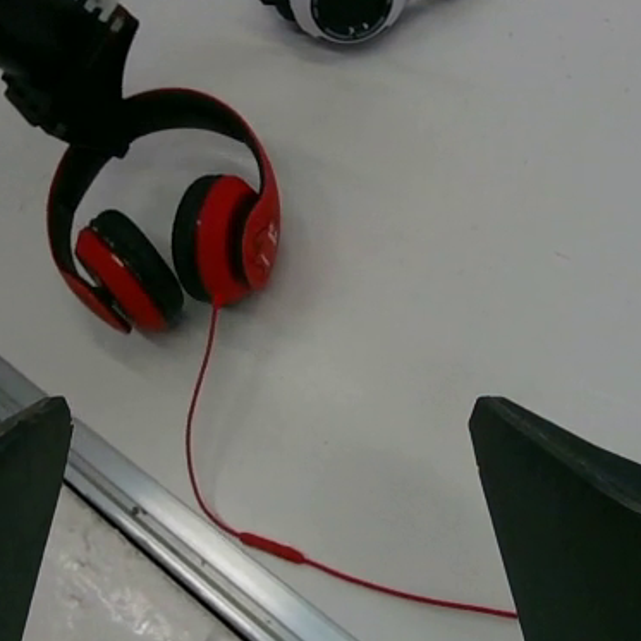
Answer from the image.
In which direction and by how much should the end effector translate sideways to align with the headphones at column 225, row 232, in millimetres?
29 millimetres left

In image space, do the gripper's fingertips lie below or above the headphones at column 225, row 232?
below

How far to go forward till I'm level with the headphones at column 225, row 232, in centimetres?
23.5 centimetres

